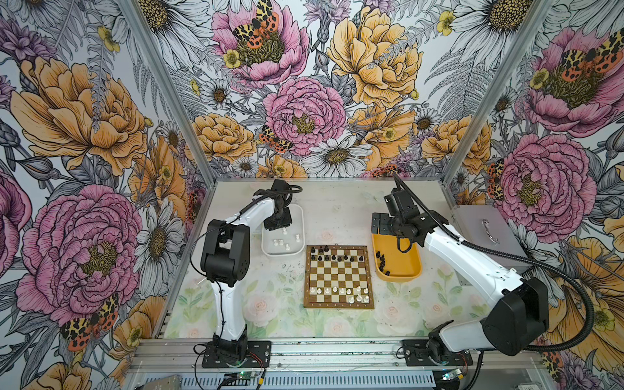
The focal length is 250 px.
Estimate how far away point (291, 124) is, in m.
1.06
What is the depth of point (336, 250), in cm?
96.8
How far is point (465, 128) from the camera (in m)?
1.07
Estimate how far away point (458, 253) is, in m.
0.50
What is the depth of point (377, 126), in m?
1.07
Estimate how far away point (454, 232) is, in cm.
54.8
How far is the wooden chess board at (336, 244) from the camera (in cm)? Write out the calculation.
Real size ~ 23.2 cm
Edge pixels: (307, 245), (365, 244)
Size in pixels = sqrt((365 - 307)**2 + (245 - 244)**2) = 58 px
Depth = focal length * real size / size in pixels = 250 * 23.2 / 58 = 100.0 cm
